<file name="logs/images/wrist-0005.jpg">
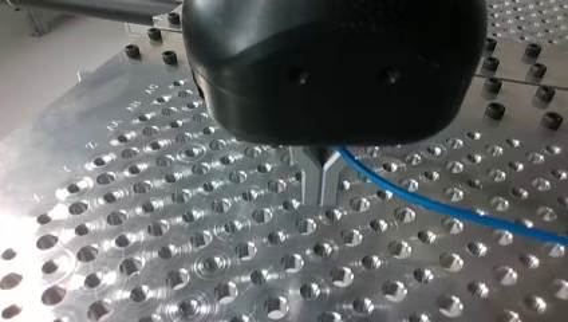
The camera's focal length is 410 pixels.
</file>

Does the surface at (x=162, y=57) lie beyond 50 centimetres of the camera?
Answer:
no
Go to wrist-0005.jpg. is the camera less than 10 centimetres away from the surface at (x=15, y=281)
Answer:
no
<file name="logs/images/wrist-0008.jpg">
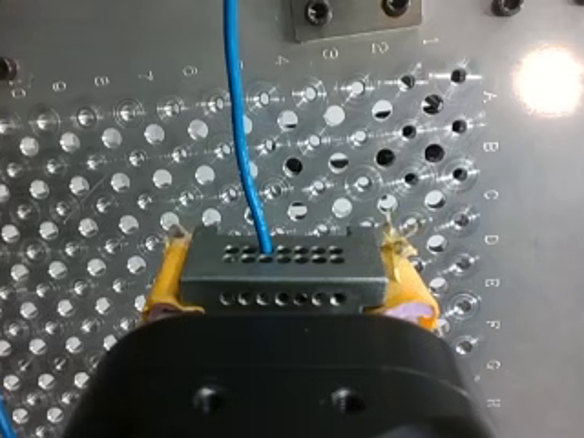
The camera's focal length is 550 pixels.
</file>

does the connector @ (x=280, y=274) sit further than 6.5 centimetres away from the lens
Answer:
yes
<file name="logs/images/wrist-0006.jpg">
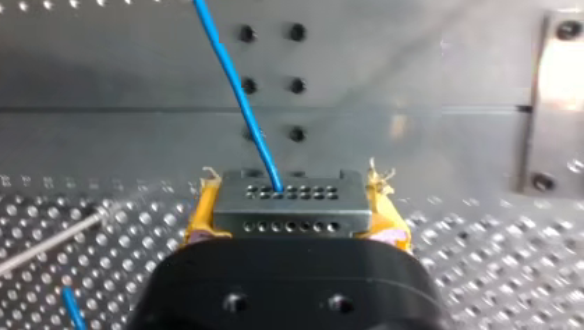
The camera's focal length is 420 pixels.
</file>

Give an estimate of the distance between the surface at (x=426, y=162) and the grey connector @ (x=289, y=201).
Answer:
Somewhere around 16.1 centimetres.
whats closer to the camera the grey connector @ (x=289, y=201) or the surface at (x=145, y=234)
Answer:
the grey connector @ (x=289, y=201)
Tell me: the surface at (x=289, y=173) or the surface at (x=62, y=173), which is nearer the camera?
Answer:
Pretty sure it's the surface at (x=289, y=173).
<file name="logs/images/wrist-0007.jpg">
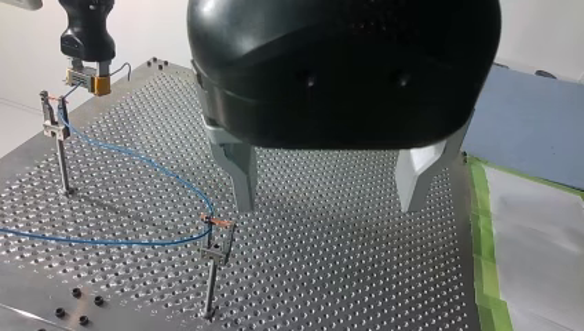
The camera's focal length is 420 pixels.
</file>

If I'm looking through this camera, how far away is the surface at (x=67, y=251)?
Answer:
56.7 centimetres from the camera.
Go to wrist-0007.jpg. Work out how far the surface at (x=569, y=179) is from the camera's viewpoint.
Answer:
The depth is 101.2 centimetres.
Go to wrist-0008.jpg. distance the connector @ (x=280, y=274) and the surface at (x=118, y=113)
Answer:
It comes to 16.9 centimetres.
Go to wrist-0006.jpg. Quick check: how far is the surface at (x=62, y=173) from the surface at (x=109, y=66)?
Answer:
They're about 9.4 centimetres apart.
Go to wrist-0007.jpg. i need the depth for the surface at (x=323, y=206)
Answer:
75.0 centimetres, roughly.
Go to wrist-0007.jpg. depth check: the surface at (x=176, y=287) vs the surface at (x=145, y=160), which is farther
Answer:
The surface at (x=145, y=160) is further away.
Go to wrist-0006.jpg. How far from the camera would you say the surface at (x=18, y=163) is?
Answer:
About 32.3 centimetres from the camera.
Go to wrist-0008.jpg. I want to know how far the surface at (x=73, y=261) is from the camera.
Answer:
26.9 centimetres from the camera.
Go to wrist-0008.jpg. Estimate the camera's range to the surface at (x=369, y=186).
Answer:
Maybe 25.0 centimetres.
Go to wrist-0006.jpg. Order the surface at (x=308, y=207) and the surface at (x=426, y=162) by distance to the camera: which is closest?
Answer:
The surface at (x=308, y=207) is closer to the camera.
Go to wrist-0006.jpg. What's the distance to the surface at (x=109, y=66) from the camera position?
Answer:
The camera is 28.4 centimetres from the surface at (x=109, y=66).
